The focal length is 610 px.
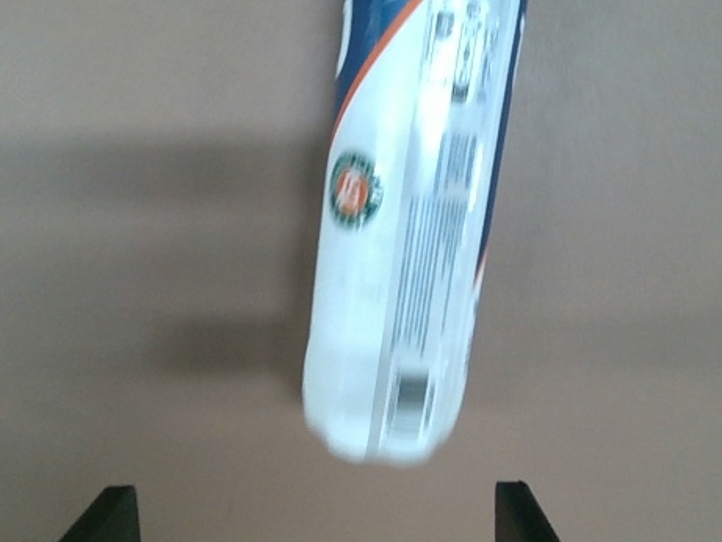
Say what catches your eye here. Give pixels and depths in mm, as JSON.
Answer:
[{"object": "can", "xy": [417, 195], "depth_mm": 229}]

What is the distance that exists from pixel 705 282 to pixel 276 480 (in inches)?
9.95

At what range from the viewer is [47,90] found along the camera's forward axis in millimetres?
288

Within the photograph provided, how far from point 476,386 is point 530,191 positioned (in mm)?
106

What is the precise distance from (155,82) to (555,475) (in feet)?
0.97

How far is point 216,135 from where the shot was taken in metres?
0.29

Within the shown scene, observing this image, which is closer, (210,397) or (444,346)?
(444,346)

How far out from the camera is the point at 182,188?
0.983ft

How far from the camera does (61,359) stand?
12.63 inches

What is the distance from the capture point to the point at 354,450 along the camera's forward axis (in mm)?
259

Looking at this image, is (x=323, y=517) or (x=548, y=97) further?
(x=323, y=517)

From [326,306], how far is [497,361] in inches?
4.60

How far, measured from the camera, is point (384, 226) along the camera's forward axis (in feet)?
0.76

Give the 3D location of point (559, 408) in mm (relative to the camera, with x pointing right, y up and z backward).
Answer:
(108, -74, -328)

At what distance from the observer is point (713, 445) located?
334 mm

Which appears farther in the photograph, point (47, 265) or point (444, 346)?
point (47, 265)

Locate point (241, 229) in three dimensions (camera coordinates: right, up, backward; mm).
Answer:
(-60, 21, -305)

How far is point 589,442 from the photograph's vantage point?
0.33 metres
